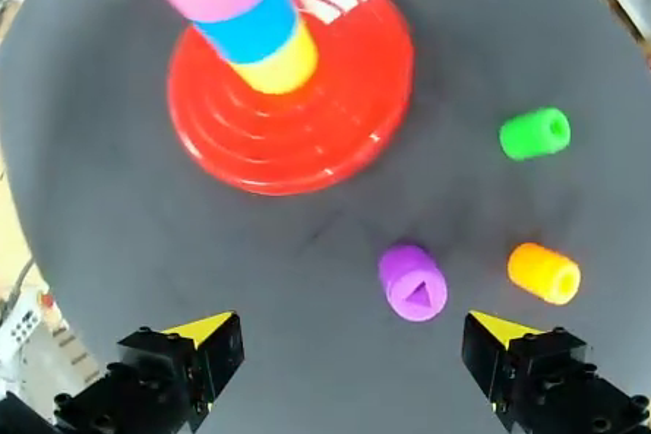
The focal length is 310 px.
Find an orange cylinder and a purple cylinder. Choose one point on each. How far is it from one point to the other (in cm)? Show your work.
Orange cylinder: at (542, 271), depth: about 17.1 cm
Purple cylinder: at (411, 276), depth: about 15.6 cm
Difference across the image: about 8.9 cm
Depth difference = 17.1 - 15.6 = 1.5 cm
Total distance = sqrt(difference across the image^2 + depth difference^2) = sqrt(8.9^2 + 1.5^2) = 9.0 cm
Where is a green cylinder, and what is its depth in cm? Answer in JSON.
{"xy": [542, 132], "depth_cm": 15.4}
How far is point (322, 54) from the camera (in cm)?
17.4
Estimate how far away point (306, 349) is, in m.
0.21
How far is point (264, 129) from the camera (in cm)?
17.8
